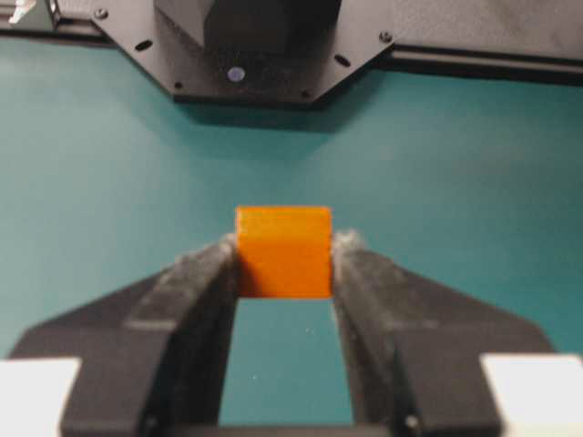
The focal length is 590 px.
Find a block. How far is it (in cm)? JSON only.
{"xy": [283, 250], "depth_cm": 15.1}
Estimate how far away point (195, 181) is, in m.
0.335
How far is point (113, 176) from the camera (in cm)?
33.0
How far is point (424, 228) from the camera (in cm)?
33.6
